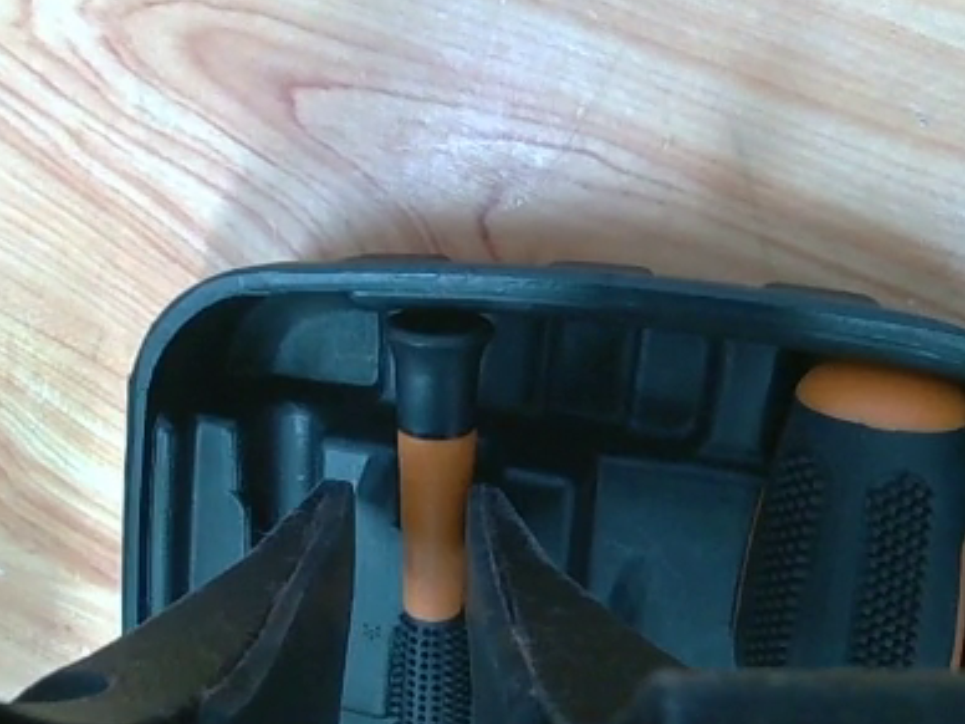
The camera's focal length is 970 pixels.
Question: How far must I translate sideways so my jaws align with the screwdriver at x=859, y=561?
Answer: Right: 2.4 inches

